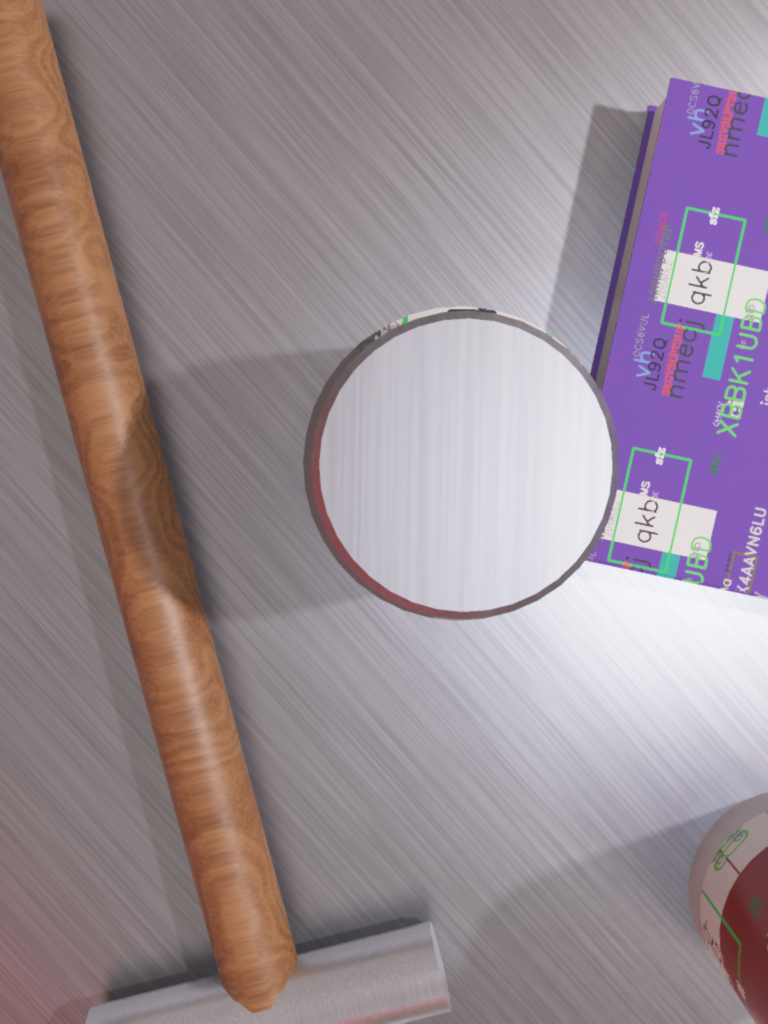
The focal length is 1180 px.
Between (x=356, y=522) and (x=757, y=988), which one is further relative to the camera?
(x=757, y=988)

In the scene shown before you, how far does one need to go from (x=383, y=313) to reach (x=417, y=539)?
0.414ft

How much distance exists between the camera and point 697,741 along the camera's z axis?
378 millimetres

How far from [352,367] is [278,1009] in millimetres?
206

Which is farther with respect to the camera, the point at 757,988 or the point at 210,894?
the point at 210,894

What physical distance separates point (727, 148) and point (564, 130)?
2.08 inches

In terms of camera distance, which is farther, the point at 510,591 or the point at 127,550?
the point at 127,550

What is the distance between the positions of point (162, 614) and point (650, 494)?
0.485ft

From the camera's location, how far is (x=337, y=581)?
37.5 centimetres

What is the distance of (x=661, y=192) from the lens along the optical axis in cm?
34.0

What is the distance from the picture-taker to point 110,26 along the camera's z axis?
0.366 m

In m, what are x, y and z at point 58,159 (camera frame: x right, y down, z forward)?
(-0.095, -0.103, 0.345)

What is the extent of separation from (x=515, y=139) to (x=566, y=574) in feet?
0.540

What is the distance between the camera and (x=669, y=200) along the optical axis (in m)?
0.340

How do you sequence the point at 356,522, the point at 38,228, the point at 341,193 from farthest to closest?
the point at 341,193 → the point at 38,228 → the point at 356,522

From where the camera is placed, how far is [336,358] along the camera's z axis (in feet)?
1.218

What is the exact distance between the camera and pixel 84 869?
1.248 feet

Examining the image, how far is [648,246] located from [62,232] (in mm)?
170

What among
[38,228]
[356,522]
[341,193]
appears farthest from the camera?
[341,193]

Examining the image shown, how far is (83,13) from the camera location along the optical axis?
0.365 meters

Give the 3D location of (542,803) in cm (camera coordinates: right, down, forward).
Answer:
(5.1, 9.4, 37.9)

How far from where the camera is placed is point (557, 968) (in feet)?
1.253

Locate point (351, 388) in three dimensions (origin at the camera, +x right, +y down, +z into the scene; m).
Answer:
(-0.007, -0.027, 0.263)
